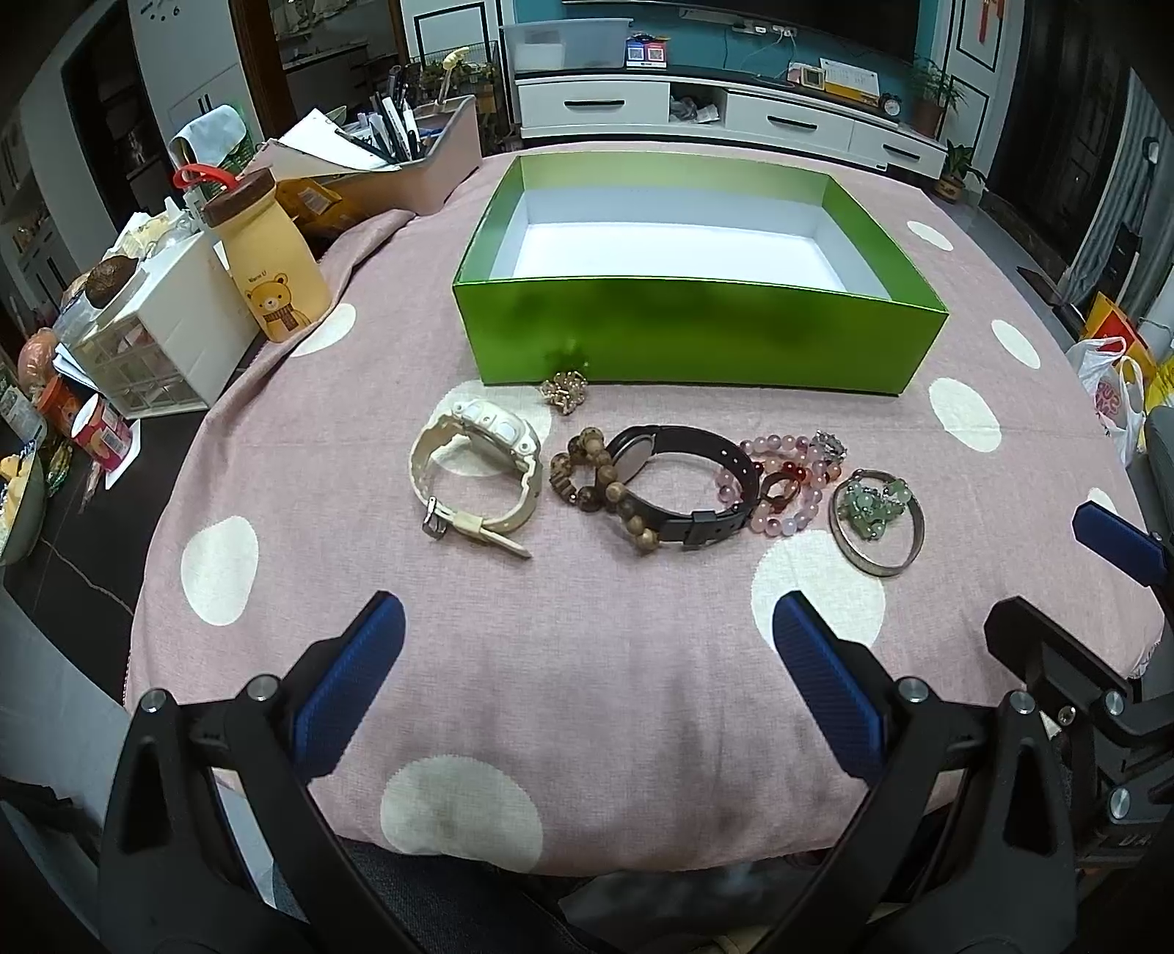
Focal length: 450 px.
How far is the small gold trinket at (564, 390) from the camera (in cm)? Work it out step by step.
Real size ≈ 2.4 cm
Edge pixels: (550, 405), (581, 374)
Size in the image = sqrt((581 - 550)^2 + (405 - 374)^2) = 44 px
Depth = focal length * real size / size in the image = 450 * 2.4 / 44 = 24.5 cm
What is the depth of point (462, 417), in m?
0.199
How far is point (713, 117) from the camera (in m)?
1.414
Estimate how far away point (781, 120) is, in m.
1.336
